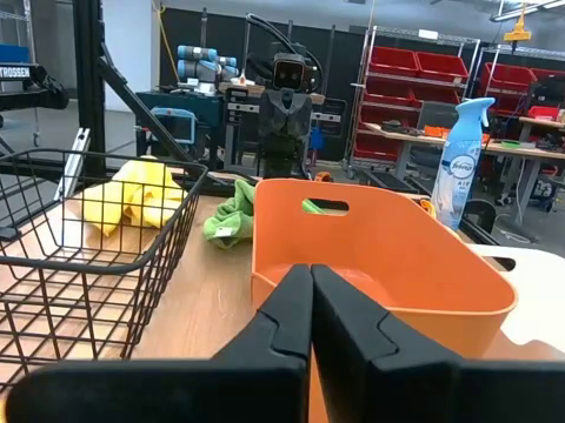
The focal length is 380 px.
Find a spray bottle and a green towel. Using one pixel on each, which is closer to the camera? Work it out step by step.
Spray bottle: pixel (460, 153), depth ≈ 64.5 cm
Green towel: pixel (228, 227), depth ≈ 49.4 cm
Compare the depths: 49.4 < 64.5
Answer: green towel
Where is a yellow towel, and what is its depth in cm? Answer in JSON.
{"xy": [113, 199], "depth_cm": 55.7}
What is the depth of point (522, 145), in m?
3.103
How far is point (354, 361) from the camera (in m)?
0.066
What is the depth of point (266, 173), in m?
0.732
